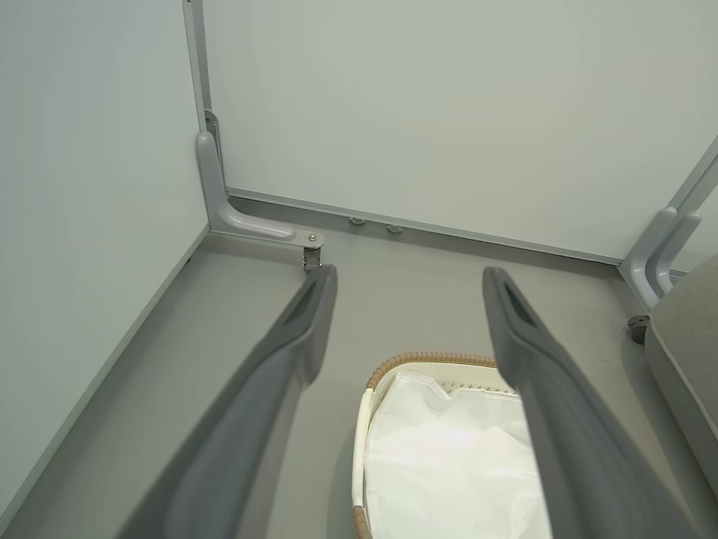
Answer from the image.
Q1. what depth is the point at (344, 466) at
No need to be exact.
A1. 503 millimetres

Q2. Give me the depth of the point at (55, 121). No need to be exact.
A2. 334 millimetres

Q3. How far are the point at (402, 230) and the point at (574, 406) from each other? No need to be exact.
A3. 857 millimetres

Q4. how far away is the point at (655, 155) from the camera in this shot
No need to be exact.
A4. 646 millimetres

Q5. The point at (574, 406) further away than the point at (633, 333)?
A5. No

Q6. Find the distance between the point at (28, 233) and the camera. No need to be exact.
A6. 333 millimetres

